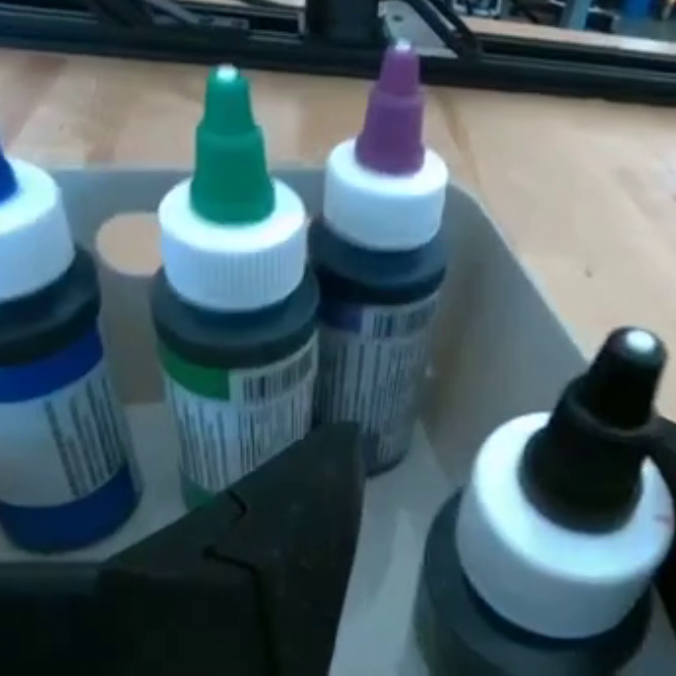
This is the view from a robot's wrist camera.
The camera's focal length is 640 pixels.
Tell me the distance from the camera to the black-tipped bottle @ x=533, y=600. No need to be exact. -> approx. 8 centimeters
